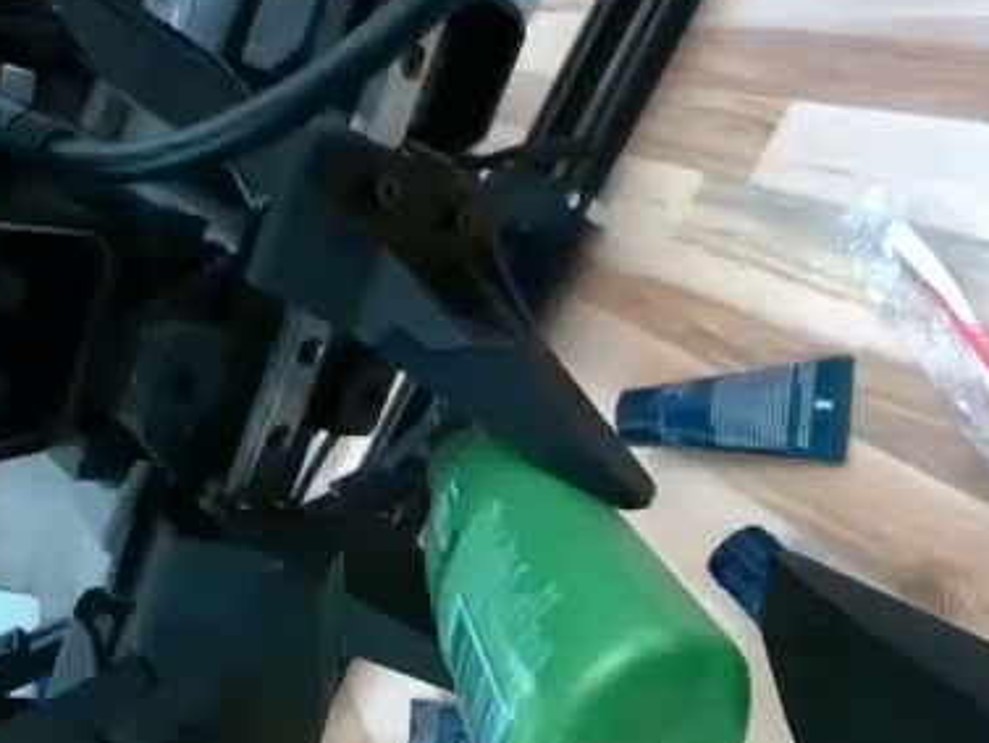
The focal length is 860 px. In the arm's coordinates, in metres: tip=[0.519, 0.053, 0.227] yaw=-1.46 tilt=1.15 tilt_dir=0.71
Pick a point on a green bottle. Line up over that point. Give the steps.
Green bottle: at (604, 686)
Spot straight below the gripper: (556, 586)
Gap right in the image: about 0.010 m
Gap up in the image: about -0.014 m
Image right, in the arm's axes = (cos(yaw), sin(yaw)) = (cos(-1.46), sin(-1.46)) = (0.111, -0.994)
Image up, in the arm's axes = (-sin(yaw), cos(yaw)) = (0.994, 0.111)
Move = gap right * image right + gap up * image up = 0.010 * (0.111, -0.994) + (-0.014) * (0.994, 0.111) = (-0.013, -0.011) m
Target = tip + move = (0.519, 0.053) + (-0.013, -0.011) = (0.506, 0.042) m
Distance to move = sqrt((-0.013)^2 + (-0.011)^2) = 0.017 m
Lined up before the move (within 0.02 m)? 0.017 < 0.02, so yes
